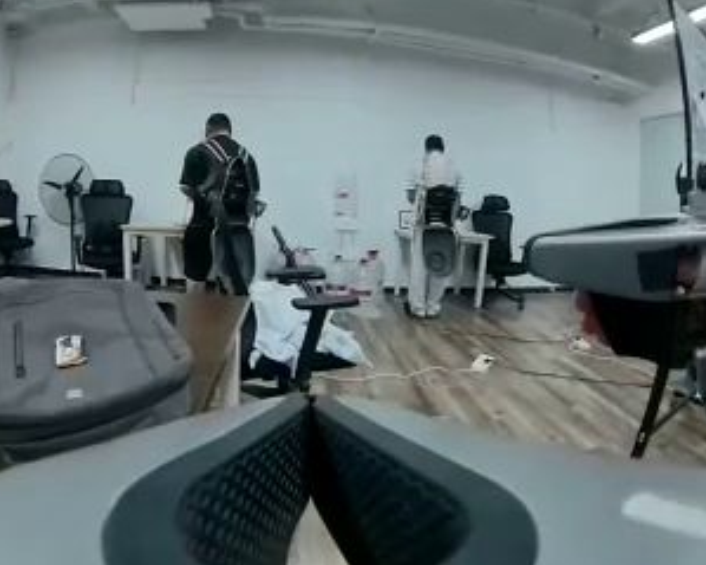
The z-distance from the camera to pixel (501, 98) is 363 cm.
Along the camera's viewing axis, pixel (459, 1) is 302 cm out.
The camera sees pixel (608, 381) at a depth of 206 cm.
Out of pixel (563, 152) and pixel (48, 433), closest to the camera is pixel (48, 433).
Pixel (182, 147) sits 316 cm from the camera.
